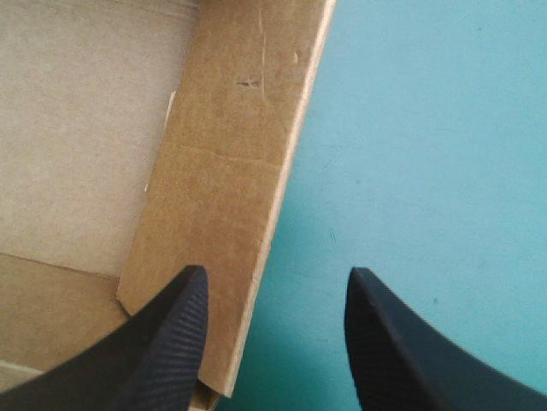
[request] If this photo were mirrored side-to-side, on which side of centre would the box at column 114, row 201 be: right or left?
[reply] right
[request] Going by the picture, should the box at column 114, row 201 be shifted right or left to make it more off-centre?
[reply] left
